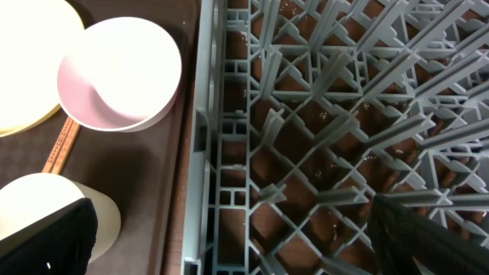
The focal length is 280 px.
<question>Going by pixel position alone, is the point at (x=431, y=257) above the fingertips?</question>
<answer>No</answer>
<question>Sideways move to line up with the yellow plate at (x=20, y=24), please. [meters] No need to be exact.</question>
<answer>Left 0.25 m</answer>
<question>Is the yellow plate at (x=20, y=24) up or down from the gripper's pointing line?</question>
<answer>Up</answer>
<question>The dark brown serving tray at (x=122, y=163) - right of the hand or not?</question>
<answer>No</answer>
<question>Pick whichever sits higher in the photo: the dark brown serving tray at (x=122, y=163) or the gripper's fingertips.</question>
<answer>The dark brown serving tray at (x=122, y=163)</answer>
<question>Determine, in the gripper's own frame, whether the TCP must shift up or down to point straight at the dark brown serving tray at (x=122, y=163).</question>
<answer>Down</answer>
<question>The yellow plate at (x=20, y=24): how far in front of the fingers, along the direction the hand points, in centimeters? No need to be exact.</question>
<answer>Roughly 27 cm</answer>
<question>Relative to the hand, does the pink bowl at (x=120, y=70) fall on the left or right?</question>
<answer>Left</answer>
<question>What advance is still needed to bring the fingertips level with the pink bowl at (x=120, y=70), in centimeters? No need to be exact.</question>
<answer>Roughly 22 cm</answer>
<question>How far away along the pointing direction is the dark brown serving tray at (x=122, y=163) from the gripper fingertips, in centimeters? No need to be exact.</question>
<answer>Roughly 16 cm</answer>
